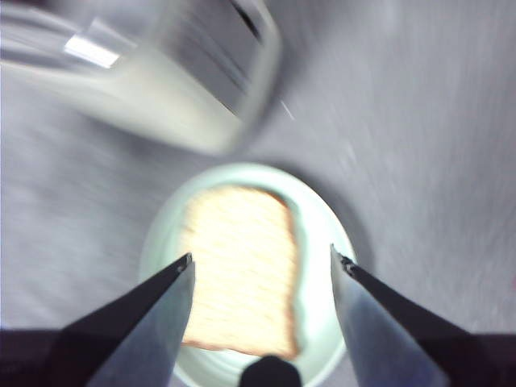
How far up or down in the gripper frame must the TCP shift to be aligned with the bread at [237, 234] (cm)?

down: 7.9 cm

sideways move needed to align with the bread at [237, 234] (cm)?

left: 2.4 cm

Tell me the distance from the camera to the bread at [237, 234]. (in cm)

about 32.3 cm

